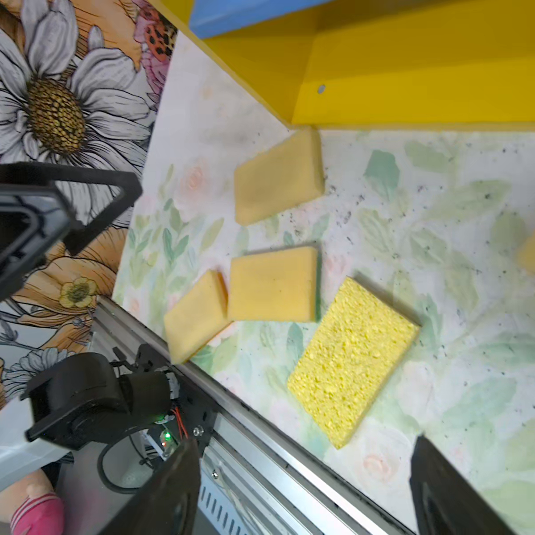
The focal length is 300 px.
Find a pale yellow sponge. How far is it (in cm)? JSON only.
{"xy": [361, 340], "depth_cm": 25.7}
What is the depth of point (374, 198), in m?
0.284
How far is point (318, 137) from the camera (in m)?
0.322
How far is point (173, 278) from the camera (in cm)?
46.2
